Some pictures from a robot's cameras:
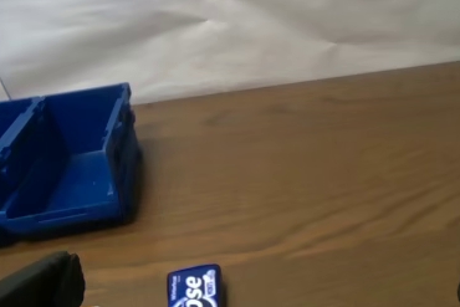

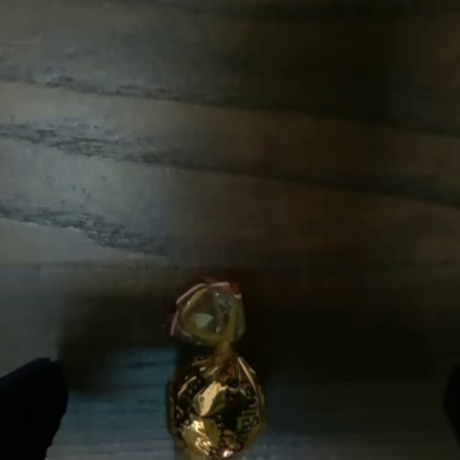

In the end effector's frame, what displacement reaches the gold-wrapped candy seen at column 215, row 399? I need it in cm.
1.0 centimetres left, 0.1 centimetres down, 1.0 centimetres back
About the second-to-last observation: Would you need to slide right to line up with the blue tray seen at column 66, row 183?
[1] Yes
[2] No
[2]
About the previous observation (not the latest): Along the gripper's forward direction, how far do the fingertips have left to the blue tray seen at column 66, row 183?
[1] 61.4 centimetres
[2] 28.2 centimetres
[2]
